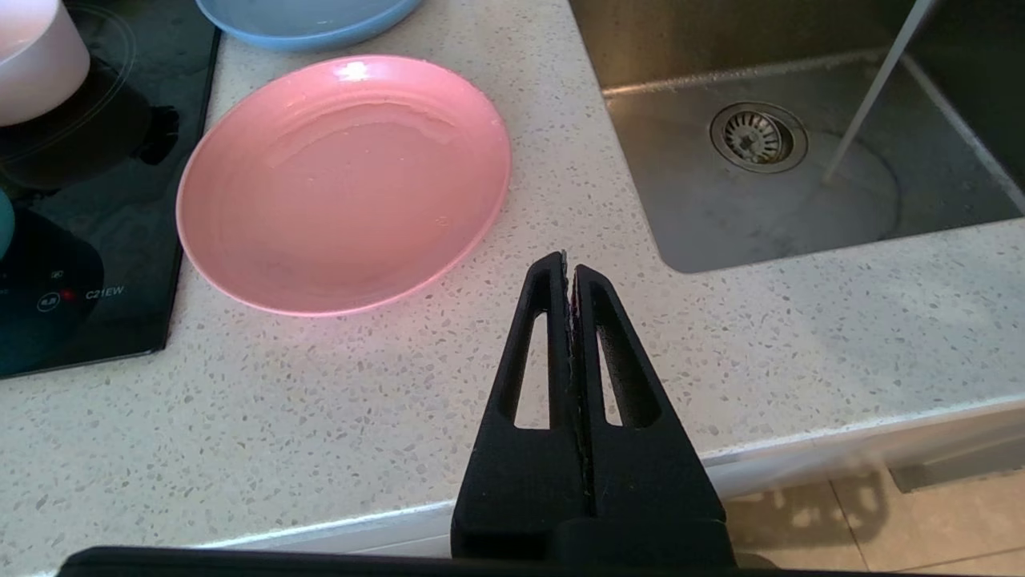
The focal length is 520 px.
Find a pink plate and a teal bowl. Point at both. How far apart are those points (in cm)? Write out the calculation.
Pink plate: at (343, 181), depth ≈ 34.5 cm
Teal bowl: at (5, 224), depth ≈ 32.7 cm
Gap across the image ≈ 21.2 cm
Depth gap = 34.5 − 32.7 = 1.8 cm
Distance = √(gap across the image² + depth gap²) = √(21.2² + 1.8²) = 21.3 cm
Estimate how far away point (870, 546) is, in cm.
87.9
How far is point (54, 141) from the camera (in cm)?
37.6
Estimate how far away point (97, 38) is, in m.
0.428
